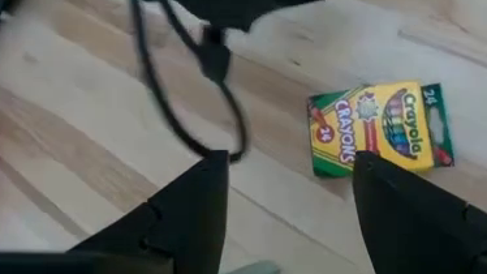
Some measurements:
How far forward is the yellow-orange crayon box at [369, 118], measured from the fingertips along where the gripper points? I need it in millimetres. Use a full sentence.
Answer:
The fingertips would draw level with the yellow-orange crayon box at [369, 118] after a forward move of 233 millimetres.
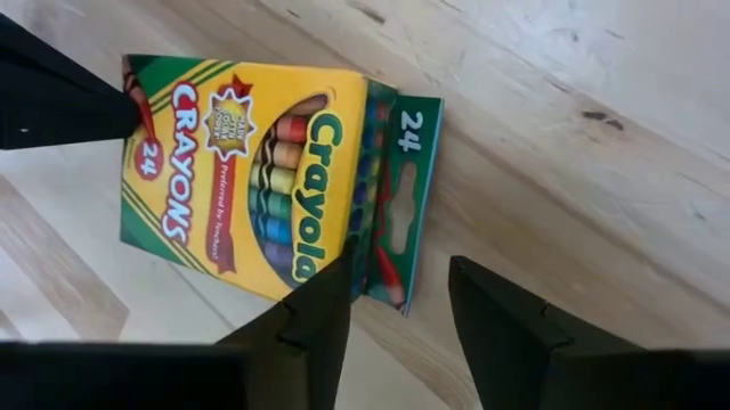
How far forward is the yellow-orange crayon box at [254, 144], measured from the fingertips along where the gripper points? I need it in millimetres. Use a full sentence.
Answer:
The fingertips would draw level with the yellow-orange crayon box at [254, 144] after a forward move of 17 millimetres.
